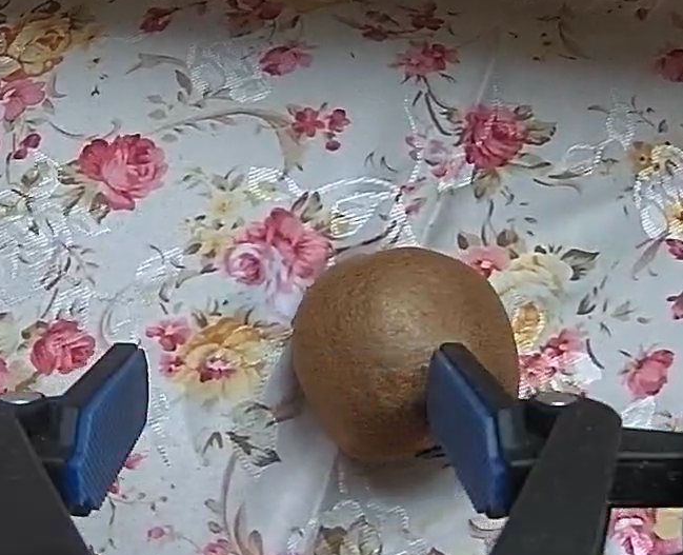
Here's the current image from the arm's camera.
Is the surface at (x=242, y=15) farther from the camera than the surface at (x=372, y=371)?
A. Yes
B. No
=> A
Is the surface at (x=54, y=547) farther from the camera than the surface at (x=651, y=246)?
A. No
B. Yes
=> A
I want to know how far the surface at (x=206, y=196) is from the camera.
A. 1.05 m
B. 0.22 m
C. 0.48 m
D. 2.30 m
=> B
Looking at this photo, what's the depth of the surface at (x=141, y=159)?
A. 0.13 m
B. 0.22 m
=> B
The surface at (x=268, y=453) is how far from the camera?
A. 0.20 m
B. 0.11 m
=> A
